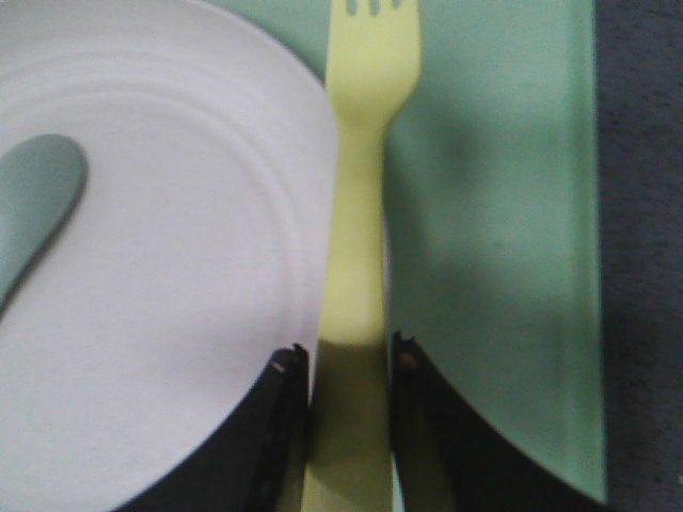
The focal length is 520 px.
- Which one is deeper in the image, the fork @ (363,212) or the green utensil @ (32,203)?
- The green utensil.
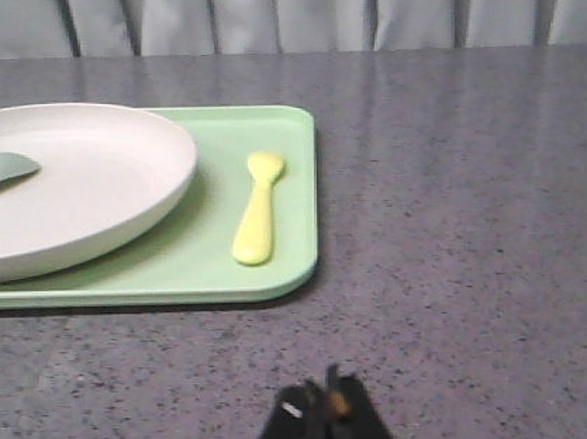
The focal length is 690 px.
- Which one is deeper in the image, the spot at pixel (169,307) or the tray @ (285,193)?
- The tray @ (285,193).
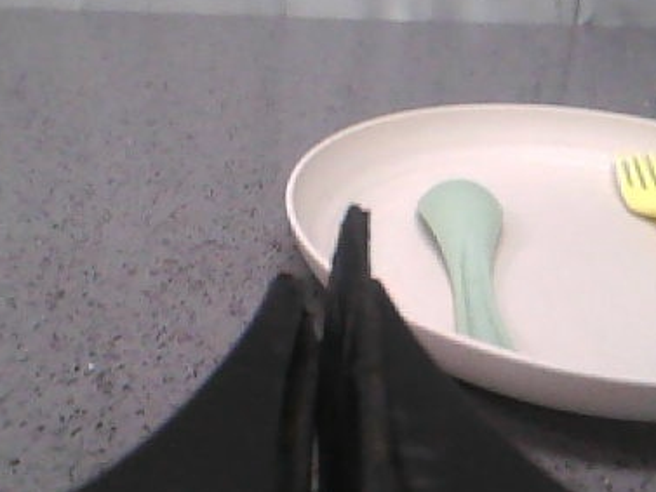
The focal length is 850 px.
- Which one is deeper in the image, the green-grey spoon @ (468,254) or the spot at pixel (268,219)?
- The spot at pixel (268,219).
